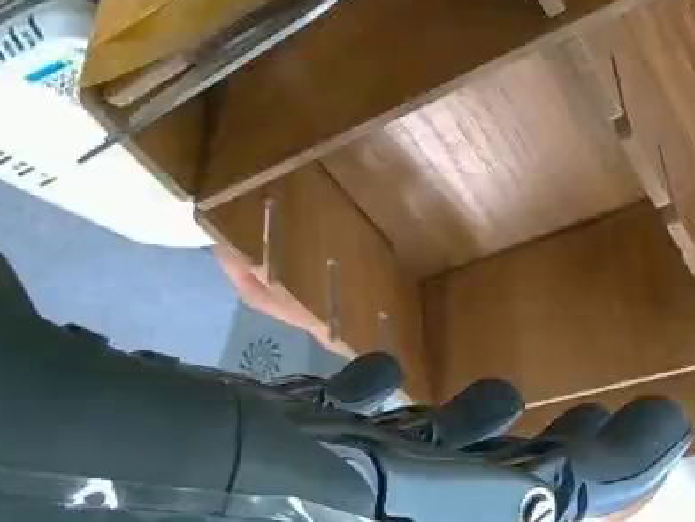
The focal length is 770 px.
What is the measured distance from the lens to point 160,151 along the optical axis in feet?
0.593

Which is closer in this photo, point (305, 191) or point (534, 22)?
point (534, 22)

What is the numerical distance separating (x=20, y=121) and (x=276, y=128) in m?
0.113

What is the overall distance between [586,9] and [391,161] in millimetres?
99

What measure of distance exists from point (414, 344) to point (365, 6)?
0.112m

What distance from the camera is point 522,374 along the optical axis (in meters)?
0.226

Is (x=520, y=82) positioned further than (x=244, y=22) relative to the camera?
Yes

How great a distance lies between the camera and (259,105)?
0.187 metres

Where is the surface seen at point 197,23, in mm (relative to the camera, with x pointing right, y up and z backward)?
(-30, 48, -160)

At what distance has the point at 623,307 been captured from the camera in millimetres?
216

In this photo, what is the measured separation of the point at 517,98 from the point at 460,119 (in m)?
0.017

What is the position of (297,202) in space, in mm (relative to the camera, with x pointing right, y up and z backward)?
(-13, 17, -218)

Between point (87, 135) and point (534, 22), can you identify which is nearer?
point (534, 22)

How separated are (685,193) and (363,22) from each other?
8.9 centimetres

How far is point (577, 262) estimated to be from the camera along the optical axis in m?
0.230

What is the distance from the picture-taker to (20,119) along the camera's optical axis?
253mm

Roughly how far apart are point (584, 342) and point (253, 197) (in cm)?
10.3

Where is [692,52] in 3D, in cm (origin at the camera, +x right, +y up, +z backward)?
(9.0, 5.5, -18.7)

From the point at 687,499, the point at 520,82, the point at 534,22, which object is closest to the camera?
the point at 534,22

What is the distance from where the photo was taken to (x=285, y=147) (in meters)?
0.176

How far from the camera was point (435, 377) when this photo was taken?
0.802 feet

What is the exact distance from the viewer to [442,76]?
0.155 metres

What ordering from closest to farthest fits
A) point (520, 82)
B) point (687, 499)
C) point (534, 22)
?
1. point (534, 22)
2. point (520, 82)
3. point (687, 499)
